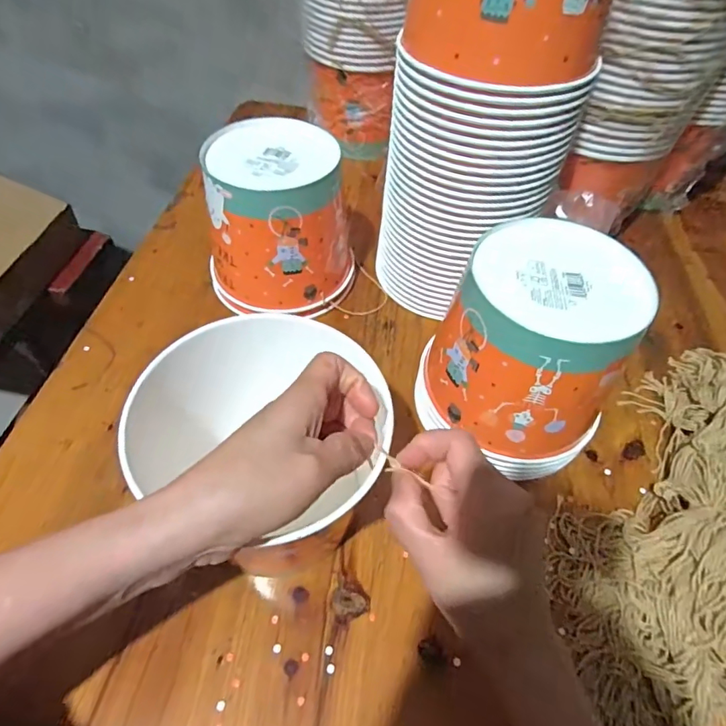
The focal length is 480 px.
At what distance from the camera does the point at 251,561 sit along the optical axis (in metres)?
0.375

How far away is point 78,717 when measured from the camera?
310 mm

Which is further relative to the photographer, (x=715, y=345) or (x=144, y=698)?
(x=715, y=345)

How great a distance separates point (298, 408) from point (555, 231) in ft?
0.861

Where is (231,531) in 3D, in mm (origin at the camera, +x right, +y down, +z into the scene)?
(-58, 74, 213)

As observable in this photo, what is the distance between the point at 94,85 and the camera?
32.81 inches

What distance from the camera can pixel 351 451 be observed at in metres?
0.253

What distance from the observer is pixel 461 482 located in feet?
0.836

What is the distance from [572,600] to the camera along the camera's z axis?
14.13 inches

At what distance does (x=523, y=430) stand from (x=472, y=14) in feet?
0.975

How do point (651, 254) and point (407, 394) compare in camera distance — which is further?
point (651, 254)

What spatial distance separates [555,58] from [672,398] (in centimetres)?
33.6

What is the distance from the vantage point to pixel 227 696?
322 millimetres

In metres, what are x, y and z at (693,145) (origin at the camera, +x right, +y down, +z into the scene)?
(0.418, -0.276, 0.608)

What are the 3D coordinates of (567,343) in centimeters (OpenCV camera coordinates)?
(13.3, -1.2, 31.1)

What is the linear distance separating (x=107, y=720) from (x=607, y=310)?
1.407ft

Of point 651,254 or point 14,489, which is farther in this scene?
point 651,254

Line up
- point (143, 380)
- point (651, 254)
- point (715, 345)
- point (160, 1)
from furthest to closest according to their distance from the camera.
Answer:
point (160, 1) > point (651, 254) > point (715, 345) > point (143, 380)

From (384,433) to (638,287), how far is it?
21.2cm

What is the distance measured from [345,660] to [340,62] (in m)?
0.651

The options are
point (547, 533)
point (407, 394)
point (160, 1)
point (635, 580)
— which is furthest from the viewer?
point (160, 1)

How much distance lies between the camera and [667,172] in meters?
0.634

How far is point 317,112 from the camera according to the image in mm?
701
